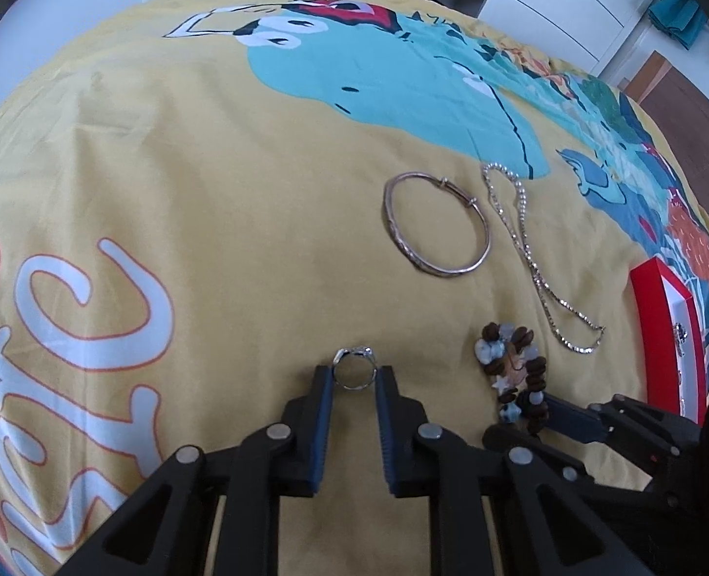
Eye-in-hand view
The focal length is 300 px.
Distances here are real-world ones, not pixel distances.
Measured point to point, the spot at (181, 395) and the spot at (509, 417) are 15 cm apart.
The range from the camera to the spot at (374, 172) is 17 cm.
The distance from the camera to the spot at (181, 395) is 10 cm.
